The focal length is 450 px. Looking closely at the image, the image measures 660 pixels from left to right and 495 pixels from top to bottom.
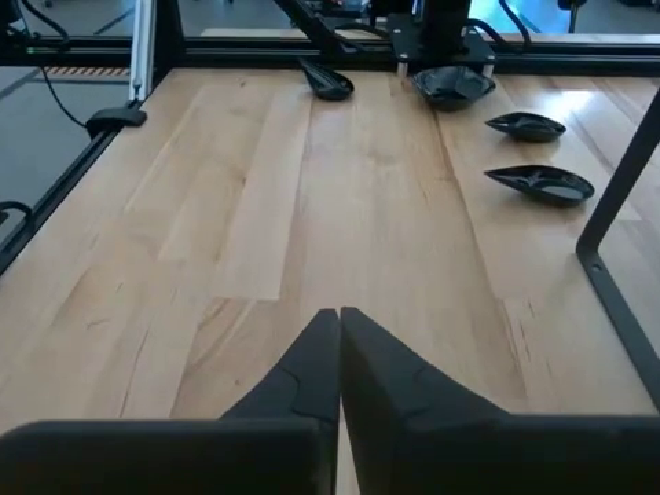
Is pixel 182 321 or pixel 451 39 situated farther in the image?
pixel 451 39

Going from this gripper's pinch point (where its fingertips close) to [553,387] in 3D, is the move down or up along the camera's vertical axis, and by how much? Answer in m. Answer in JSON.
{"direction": "down", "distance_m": 0.055}

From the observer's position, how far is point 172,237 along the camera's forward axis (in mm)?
327

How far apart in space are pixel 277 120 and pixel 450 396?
447 mm

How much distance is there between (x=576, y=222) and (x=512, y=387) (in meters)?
0.173

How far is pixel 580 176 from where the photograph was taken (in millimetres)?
404

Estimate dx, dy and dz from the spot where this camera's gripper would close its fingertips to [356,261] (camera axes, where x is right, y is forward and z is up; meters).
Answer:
(0.015, 0.205, 0.009)

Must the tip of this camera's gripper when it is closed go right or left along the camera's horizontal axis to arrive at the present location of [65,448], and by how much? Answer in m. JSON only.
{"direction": "left", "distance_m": 0.023}

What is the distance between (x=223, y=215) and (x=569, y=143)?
1.128 feet

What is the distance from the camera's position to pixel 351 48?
0.592 metres

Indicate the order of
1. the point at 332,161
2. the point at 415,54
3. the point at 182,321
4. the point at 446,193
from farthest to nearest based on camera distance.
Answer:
the point at 415,54, the point at 332,161, the point at 446,193, the point at 182,321

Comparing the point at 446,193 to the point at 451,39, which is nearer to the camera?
the point at 446,193

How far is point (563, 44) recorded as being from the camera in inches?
24.59

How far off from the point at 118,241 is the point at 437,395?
0.311 metres

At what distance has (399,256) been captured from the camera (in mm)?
320

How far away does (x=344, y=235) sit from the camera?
335mm

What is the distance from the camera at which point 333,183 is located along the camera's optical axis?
38.7cm

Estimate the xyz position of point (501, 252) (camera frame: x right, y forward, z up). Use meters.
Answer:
(0.122, 0.327, -0.003)

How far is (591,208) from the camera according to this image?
37.1 cm

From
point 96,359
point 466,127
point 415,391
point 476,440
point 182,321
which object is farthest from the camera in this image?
point 466,127

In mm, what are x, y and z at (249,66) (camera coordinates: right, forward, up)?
(-109, 593, 243)

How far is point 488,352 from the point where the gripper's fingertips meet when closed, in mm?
180

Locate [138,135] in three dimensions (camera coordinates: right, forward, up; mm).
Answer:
(-199, 448, 116)

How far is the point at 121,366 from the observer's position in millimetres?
243

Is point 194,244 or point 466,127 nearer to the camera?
point 194,244

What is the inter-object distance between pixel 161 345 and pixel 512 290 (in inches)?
8.82

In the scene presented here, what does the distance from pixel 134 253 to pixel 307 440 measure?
1.024 ft
